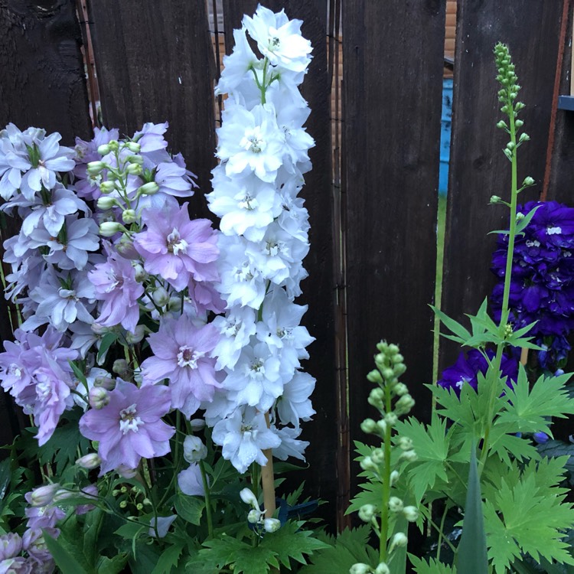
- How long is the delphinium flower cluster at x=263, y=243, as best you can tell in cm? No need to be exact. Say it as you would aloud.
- Thirty-seven centimetres.
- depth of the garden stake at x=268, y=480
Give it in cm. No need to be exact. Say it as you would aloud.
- Seventy-seven centimetres.
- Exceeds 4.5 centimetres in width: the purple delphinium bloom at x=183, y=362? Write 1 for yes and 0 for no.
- 1
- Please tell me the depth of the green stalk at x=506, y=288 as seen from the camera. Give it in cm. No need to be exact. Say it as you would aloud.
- Seventy-four centimetres.
